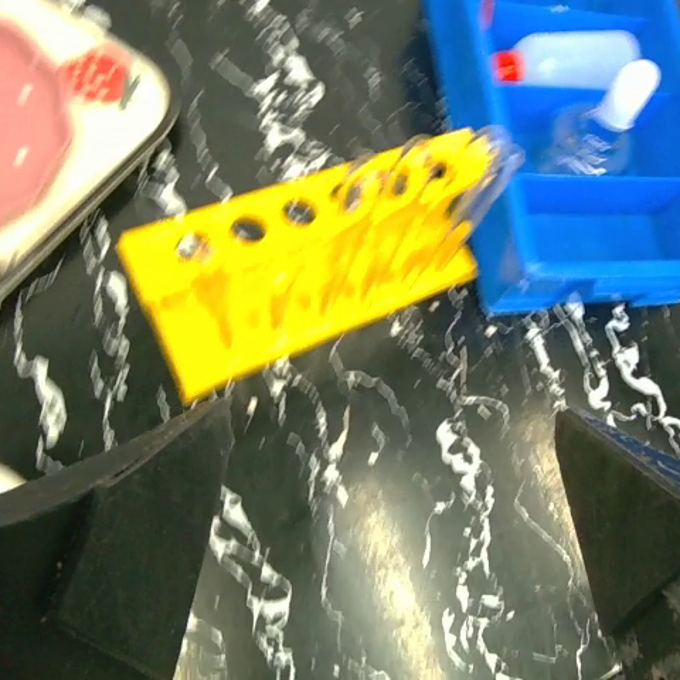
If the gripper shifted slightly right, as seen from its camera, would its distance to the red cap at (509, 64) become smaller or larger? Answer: smaller
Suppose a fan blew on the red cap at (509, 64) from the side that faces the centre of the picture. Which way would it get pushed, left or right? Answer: right
